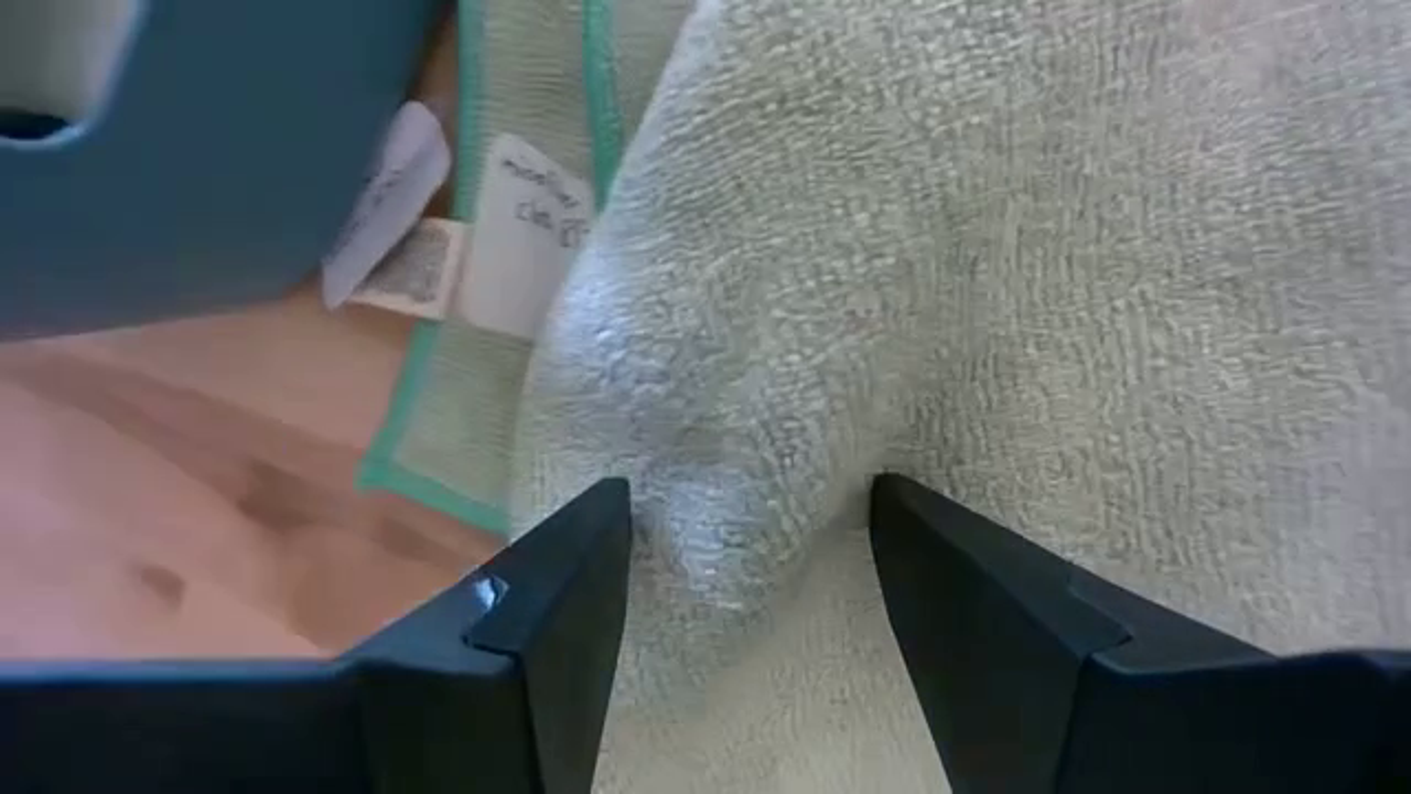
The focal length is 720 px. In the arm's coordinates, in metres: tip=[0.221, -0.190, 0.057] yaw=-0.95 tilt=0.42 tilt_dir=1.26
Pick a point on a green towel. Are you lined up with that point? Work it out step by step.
Green towel: at (1037, 263)
Spot straight below the gripper: (773, 516)
Error right in the picture ≈ 0.036 m
Error up in the picture ≈ 0.037 m
Picture right, in the arm's axes = (cos(yaw), sin(yaw)) = (cos(-0.95), sin(-0.95)) = (0.582, -0.813)
Picture up, in the arm's axes = (-sin(yaw), cos(yaw)) = (0.813, 0.582)
Move = error right * picture right + error up * picture up = 0.036 * (0.582, -0.813) + 0.037 * (0.813, 0.582) = (0.051, -0.008) m
Goal = tip + move = (0.221, -0.190) + (0.051, -0.008) = (0.272, -0.198) m
Length of the move = sqrt(0.051^2 + (-0.008)^2) = 0.052 m
Lined up (within 0.02 m)? 0.052 >= 0.02, so no
